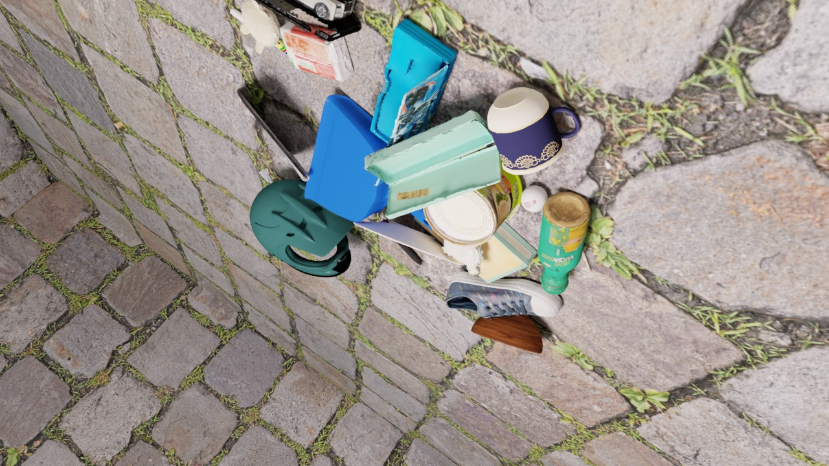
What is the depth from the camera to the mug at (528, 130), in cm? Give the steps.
Edges: (486, 125), (581, 125)
Real size across the view: about 12.2 cm
Apparent size = 581 - 486 = 95 px
Focal length: about 590 px
Depth = focal length * real size / apparent size = 590 * 12.2 / 95 = 75.8 cm
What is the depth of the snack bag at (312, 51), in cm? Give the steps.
Edges: (281, 39), (351, 60)
Real size across the view: about 11.7 cm
Apparent size = sqrt((351 - 281)^2 + (60 - 39)^2) = 73 px
Depth = focal length * real size / apparent size = 590 * 11.7 / 73 = 94.6 cm
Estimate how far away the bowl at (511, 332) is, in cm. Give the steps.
Edges: (472, 326), (542, 347)
Real size across the view: about 14.8 cm
Apparent size = sqrt((542 - 472)^2 + (347 - 326)^2) = 73 px
Depth = focal length * real size / apparent size = 590 * 14.8 / 73 = 119.6 cm
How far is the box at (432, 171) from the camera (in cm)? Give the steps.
Edges: (368, 171), (485, 121)
Real size across the view: about 17.8 cm
Apparent size = sqrt((485 - 368)^2 + (171 - 121)^2) = 127 px
Depth = focal length * real size / apparent size = 590 * 17.8 / 127 = 82.7 cm
